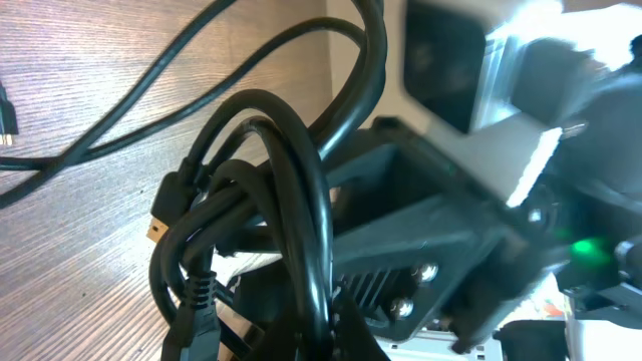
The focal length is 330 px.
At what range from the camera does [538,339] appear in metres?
0.376

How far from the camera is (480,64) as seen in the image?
9.6 centimetres

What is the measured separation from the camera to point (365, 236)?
99 millimetres

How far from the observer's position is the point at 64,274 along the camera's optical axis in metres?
0.242

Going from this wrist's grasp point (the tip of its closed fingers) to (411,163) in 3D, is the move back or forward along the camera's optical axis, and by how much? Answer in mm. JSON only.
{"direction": "forward", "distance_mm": 33}

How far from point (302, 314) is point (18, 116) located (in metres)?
0.249

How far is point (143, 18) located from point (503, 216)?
1.112 ft

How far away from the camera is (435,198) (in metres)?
0.109

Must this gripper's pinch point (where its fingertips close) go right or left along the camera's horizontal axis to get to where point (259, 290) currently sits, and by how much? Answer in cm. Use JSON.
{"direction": "left", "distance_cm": 1.9}

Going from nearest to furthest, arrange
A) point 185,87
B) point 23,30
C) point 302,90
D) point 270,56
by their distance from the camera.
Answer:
point 23,30 → point 185,87 → point 270,56 → point 302,90

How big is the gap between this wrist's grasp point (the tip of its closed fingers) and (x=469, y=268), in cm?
6.0

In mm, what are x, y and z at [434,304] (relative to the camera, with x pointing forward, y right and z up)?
(118, 41, -45)

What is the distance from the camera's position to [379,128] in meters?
0.140

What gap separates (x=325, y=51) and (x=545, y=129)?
790 millimetres

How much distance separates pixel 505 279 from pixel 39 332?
29.7 centimetres

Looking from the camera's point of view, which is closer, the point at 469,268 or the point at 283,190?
the point at 283,190

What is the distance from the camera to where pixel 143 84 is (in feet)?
0.995

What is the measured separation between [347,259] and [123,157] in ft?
0.876

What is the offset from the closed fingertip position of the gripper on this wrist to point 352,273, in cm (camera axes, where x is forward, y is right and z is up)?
(0.8, 1.1, 0.5)

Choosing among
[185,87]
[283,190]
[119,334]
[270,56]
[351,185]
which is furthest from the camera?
[270,56]

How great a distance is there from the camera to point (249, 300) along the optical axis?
0.105m

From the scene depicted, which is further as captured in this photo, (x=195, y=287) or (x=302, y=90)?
(x=302, y=90)

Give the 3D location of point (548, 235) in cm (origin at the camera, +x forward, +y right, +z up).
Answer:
(11.0, 7.7, -1.8)

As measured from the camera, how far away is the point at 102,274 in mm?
271

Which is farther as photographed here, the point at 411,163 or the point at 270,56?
the point at 270,56

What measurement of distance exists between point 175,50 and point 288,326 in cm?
35.2

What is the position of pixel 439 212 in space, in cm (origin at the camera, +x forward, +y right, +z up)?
(10.5, 3.8, -1.0)
